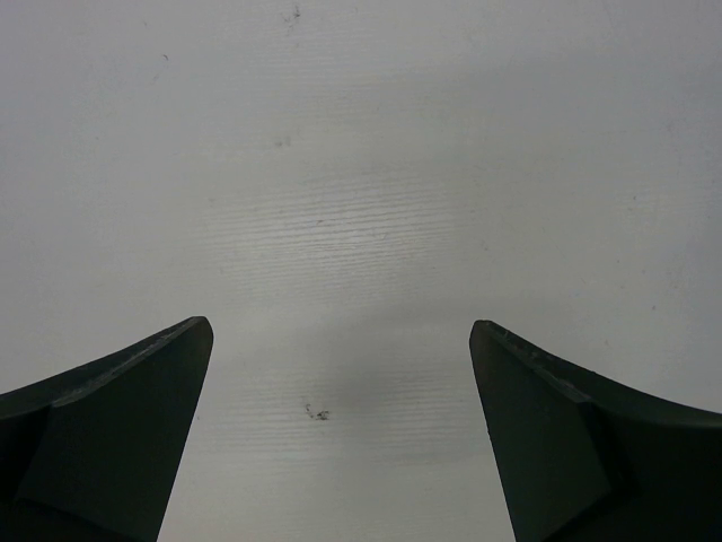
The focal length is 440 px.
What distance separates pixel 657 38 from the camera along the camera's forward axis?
29.3cm

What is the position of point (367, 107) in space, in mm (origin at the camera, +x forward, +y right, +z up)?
(297, 7, 115)

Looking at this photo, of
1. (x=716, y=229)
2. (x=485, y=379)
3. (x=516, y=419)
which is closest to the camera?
(x=516, y=419)

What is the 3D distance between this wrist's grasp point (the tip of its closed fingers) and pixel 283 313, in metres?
0.152

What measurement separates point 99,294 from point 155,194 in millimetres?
78

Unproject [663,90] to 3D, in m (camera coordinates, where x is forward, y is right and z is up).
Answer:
(0.293, 0.207, 0.126)

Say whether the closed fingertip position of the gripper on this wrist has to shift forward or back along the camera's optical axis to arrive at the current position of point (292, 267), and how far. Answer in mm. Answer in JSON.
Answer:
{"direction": "forward", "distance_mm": 146}

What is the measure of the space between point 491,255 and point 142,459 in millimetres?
243

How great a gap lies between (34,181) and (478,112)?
0.309 meters

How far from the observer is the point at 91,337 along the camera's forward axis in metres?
0.298

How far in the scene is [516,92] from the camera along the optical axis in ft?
0.968

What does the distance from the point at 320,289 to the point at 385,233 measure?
0.057 meters

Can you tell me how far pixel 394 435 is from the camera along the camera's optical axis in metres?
0.292

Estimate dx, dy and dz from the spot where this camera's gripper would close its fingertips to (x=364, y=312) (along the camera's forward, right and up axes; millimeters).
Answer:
(145, 11, -5)

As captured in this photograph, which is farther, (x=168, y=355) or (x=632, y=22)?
(x=632, y=22)

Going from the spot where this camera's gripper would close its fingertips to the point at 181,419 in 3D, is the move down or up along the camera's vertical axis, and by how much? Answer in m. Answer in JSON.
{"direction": "down", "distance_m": 0.023}

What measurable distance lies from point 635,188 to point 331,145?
8.11 inches

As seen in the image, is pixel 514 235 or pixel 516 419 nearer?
pixel 516 419

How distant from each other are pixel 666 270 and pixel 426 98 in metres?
0.196

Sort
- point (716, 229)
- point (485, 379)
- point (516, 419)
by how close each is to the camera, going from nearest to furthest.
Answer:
point (516, 419) < point (485, 379) < point (716, 229)

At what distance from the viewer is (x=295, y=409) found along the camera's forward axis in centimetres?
29.4

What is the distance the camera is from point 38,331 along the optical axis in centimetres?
29.9

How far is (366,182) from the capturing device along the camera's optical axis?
11.64 inches

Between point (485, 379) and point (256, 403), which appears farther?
point (256, 403)

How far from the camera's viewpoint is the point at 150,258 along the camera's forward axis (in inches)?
11.74

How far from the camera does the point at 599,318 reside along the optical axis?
0.953 ft

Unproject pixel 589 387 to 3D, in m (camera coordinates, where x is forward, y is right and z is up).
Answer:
(0.087, 0.047, -0.022)
